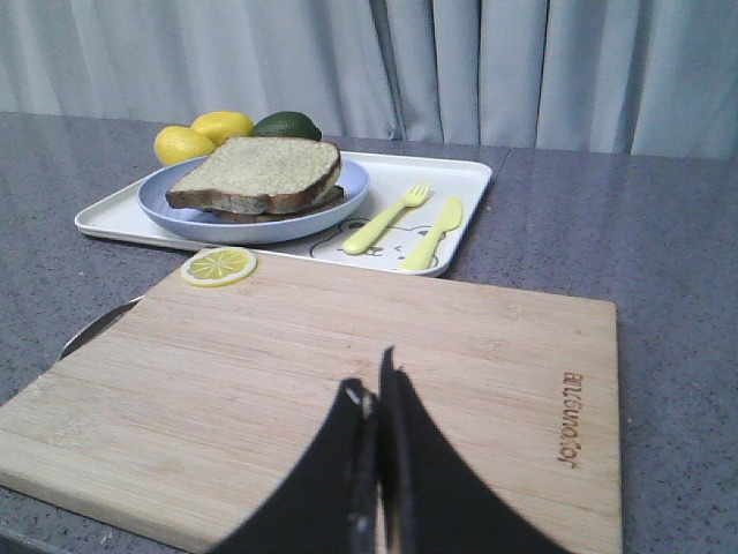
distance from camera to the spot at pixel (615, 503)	252 millimetres
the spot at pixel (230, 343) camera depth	366 millimetres
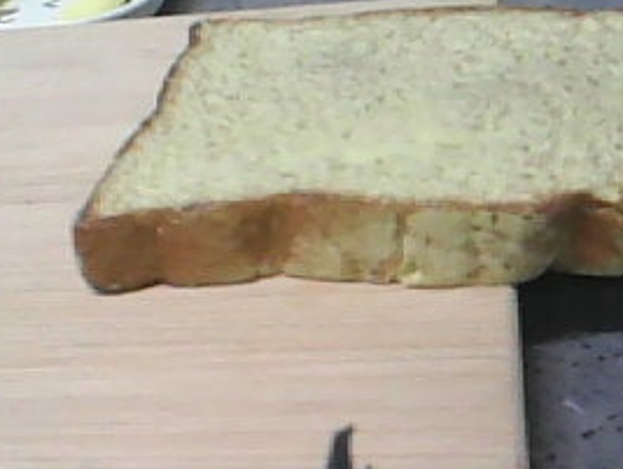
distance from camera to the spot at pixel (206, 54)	319 millimetres
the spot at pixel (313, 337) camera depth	228 millimetres
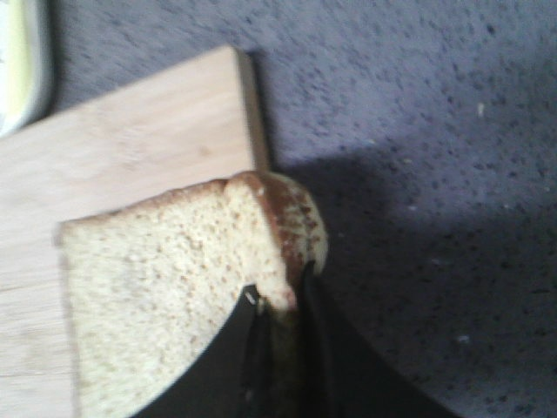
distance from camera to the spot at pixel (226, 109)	182 millimetres
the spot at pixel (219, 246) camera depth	130 millimetres
